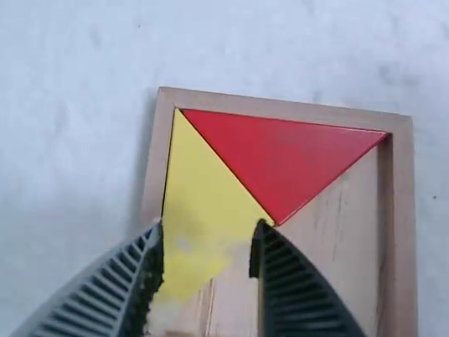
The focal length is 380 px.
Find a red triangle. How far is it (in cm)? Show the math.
Location: (277, 156)
Endpoints: (273, 218), (285, 120)
Span in pixels = √((285 - 273)² + (218 - 120)²) = 99 px
Real span ≈ 4.7 cm
Distance = focal length × real span / span in pixels = 380 × 4.7 / 99 = 18.0 cm
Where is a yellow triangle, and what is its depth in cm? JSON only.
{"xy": [202, 189], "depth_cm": 17.1}
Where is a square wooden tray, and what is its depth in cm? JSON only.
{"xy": [399, 220], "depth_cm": 17.2}
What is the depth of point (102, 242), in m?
0.171
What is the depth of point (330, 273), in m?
0.169
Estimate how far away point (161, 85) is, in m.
0.189
